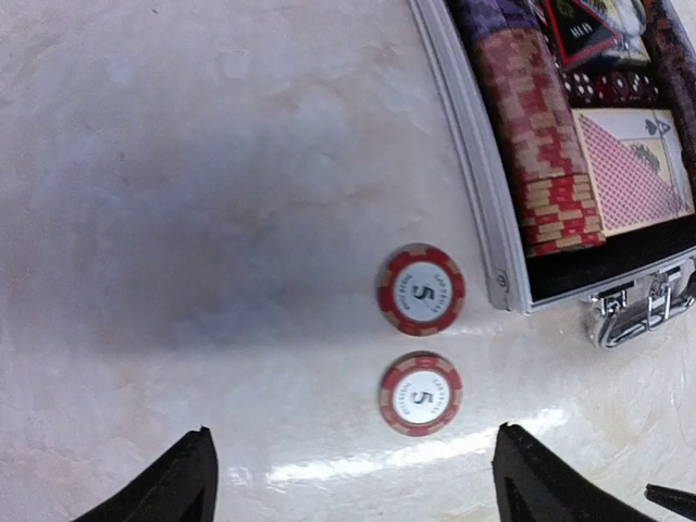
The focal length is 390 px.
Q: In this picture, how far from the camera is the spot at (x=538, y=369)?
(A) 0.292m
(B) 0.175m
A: B
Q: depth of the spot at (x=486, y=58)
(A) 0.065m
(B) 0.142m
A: B
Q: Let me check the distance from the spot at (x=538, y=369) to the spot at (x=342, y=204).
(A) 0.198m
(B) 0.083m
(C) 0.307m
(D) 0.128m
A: D
